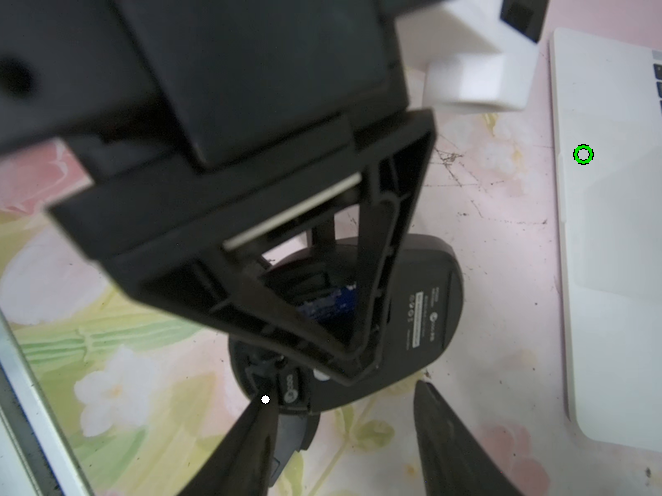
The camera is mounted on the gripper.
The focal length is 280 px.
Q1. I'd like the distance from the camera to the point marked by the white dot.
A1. ~8.7 cm

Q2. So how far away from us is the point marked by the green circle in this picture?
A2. ~20.8 cm

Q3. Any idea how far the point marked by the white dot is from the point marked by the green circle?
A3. ~27.5 cm

